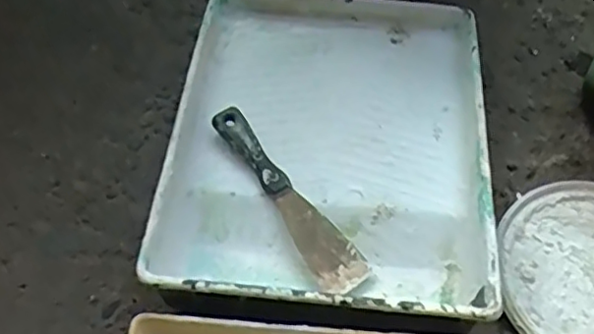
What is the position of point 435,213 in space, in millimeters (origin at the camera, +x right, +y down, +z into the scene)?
(125, 42, 590)

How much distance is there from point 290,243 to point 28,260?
25.2 cm

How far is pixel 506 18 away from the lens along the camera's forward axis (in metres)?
0.744

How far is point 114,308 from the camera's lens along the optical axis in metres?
0.583

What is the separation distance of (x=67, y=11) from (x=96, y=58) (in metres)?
0.060

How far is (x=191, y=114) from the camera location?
0.612 metres

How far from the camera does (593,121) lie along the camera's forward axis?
0.670m

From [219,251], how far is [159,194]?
0.094 m

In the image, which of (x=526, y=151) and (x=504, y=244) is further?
(x=526, y=151)

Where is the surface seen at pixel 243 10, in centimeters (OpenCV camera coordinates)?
(-5.9, -17.2, 70.4)

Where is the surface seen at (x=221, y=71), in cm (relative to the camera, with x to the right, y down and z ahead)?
(-7.6, -9.7, 65.2)

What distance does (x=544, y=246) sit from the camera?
23.51 inches

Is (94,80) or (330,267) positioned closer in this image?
(330,267)

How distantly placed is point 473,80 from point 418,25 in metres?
0.118

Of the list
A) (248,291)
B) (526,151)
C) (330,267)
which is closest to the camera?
(248,291)

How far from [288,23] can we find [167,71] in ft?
0.471

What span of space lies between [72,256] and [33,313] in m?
0.060

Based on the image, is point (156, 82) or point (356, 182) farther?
point (156, 82)

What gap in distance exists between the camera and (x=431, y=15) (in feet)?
2.333

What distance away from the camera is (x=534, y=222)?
60.6 cm

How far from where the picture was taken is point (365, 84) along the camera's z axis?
67.8cm

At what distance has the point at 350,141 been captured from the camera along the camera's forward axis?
0.637 m

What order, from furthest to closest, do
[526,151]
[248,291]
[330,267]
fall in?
[526,151] → [330,267] → [248,291]
